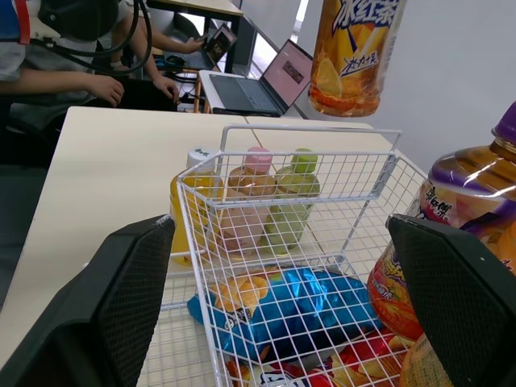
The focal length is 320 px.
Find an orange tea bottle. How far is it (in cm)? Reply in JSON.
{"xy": [357, 28], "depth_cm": 24.7}
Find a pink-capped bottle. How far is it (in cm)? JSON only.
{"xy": [250, 181], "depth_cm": 37.6}
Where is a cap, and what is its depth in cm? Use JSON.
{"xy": [259, 163], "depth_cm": 36.7}
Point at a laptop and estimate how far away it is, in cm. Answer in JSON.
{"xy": [269, 96], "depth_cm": 132.5}
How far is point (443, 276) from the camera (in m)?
0.075
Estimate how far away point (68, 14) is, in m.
0.277
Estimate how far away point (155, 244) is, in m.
0.084
